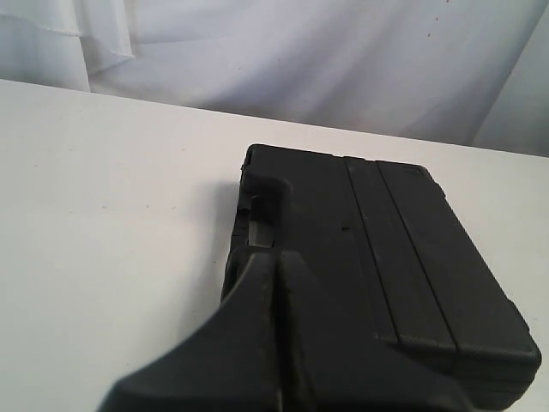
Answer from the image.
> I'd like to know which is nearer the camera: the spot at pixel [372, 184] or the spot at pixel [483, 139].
spot at pixel [372, 184]
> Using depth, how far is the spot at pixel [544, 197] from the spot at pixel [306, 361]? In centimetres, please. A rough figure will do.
64
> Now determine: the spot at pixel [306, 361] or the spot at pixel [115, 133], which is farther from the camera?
spot at pixel [115, 133]
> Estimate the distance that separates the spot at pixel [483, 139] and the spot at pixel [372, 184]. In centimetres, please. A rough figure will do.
61
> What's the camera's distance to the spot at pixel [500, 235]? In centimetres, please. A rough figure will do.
49
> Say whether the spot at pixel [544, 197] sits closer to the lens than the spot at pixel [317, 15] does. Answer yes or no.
Yes.
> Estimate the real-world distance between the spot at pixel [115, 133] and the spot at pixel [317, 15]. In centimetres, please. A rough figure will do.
43
